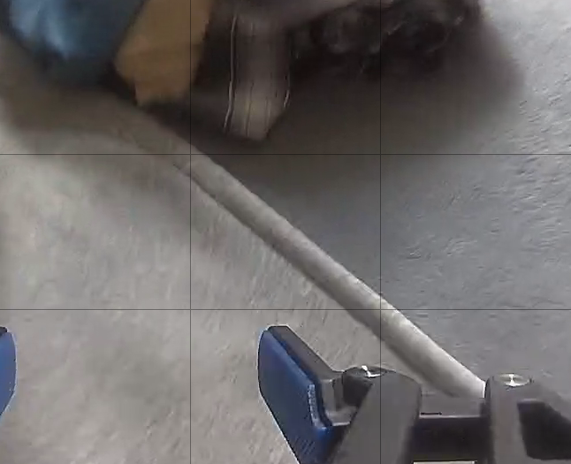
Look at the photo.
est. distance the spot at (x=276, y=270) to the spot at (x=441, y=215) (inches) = 3.4
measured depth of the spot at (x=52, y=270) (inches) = 11.4
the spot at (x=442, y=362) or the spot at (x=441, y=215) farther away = spot at (x=441, y=215)
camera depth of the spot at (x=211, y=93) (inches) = 13.5
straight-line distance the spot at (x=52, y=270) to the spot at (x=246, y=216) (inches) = 3.7
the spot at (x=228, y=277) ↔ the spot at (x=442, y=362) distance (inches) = 3.9
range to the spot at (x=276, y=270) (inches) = 11.4
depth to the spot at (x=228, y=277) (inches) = 11.3
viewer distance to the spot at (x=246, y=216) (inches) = 12.0
